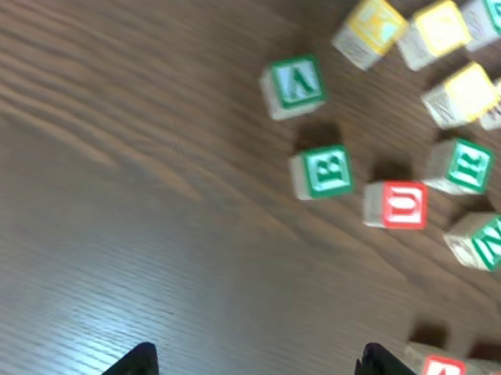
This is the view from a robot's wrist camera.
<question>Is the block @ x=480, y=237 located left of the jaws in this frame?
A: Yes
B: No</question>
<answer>B: No</answer>
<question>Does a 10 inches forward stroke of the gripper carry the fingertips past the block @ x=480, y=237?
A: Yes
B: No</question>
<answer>A: Yes</answer>
